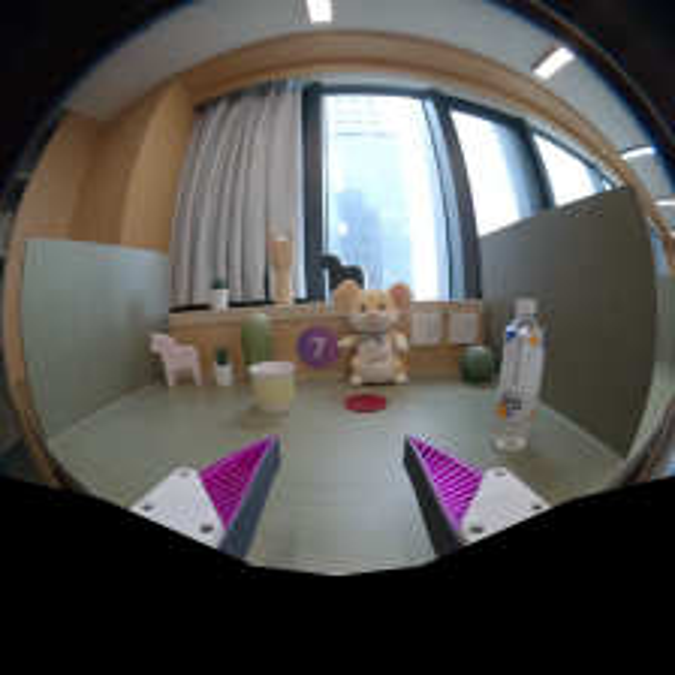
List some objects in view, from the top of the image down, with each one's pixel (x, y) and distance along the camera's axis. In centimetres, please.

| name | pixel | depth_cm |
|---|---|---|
| gray curtain | [242, 167] | 93.2 |
| wooden hand model | [281, 251] | 79.3 |
| black horse figurine | [339, 272] | 76.8 |
| small potted plant | [218, 287] | 73.6 |
| tall green cactus | [257, 326] | 64.6 |
| clear plastic bottle | [522, 339] | 27.8 |
| purple round sign | [317, 348] | 73.7 |
| small potted plant | [221, 354] | 65.9 |
| pink horse figurine | [176, 357] | 62.1 |
| mouse plush toy | [378, 360] | 62.7 |
| round green cactus | [477, 363] | 58.2 |
| pale yellow cup | [272, 384] | 47.6 |
| red round coaster | [360, 402] | 53.7 |

